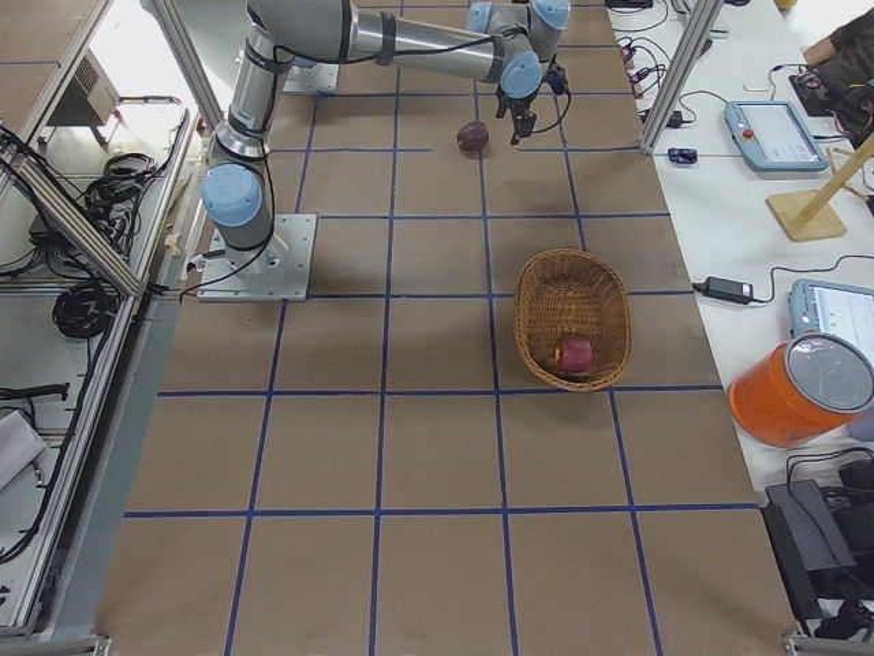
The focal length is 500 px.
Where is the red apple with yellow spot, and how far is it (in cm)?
(572, 356), 100.8 cm
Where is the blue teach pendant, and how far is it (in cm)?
(772, 135), 151.6 cm
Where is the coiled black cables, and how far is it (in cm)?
(82, 309), 199.0 cm
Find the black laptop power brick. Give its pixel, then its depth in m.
(735, 291), 1.249 m
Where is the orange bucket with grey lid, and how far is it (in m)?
(803, 388), 0.917 m
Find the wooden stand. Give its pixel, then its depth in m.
(803, 215), 1.371 m
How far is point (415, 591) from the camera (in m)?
0.880
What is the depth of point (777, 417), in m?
0.987
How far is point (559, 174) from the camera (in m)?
1.368
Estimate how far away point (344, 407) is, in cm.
104.7
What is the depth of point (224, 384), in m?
1.069
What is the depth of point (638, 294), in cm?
117.9
